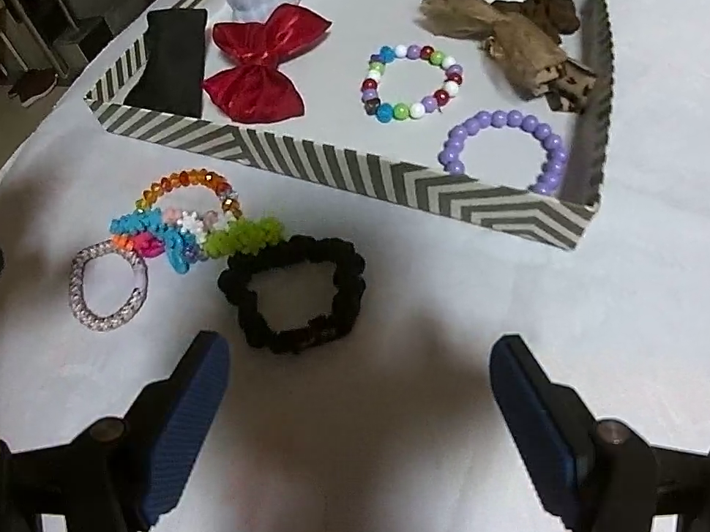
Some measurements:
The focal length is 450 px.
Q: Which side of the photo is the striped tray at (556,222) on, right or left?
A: right
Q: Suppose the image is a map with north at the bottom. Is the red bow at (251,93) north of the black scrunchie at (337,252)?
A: no
